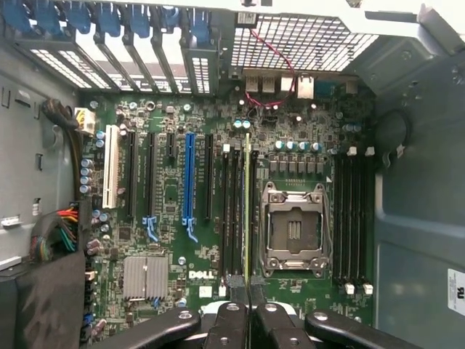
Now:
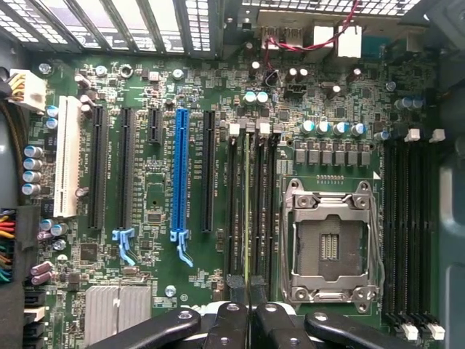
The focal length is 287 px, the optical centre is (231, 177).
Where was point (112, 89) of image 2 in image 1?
[141, 118]
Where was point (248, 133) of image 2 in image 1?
[235, 150]
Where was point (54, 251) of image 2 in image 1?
[101, 232]
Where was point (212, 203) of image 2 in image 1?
[211, 199]
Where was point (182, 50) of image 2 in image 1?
[189, 91]
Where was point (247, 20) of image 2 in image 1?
[235, 73]
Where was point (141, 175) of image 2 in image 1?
[161, 179]
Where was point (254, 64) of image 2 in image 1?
[241, 101]
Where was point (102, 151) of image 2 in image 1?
[134, 163]
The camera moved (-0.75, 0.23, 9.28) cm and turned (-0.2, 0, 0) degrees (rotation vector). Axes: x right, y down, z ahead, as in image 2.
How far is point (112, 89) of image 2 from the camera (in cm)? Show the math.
Same point in image 1: (141, 118)
Lens distortion: small
With the camera's turn undone = (141, 118) rotated by (0.2, 0, 0) degrees = (141, 117)
Disparity in x = 141 - 112 = 29 px
Pixels from centre = 141 - 231 = -90 px
Depth = (focal length * move right - pixels from centre * move ahead) / disparity = (287 * (-0.75) - (-90) * 9.28) / 29 = (-215.25 - (-835.2)) / 29 = 619.95 / 29 = 21.4 cm
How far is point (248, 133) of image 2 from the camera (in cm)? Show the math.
Same point in image 1: (235, 150)
Lens distortion: small
With the camera's turn undone = (235, 150) rotated by (0.2, 0, 0) degrees = (235, 149)
Disparity in y = 149 - 133 = 16 px
Pixels from centre = 149 - 177 = -28 px
Depth = (focal length * move down - pixels from centre * move ahead) / disparity = (287 * 0.23 - (-28) * 9.28) / 16 = (66.01 - (-259.84)) / 16 = 325.85 / 16 = 20.4 cm
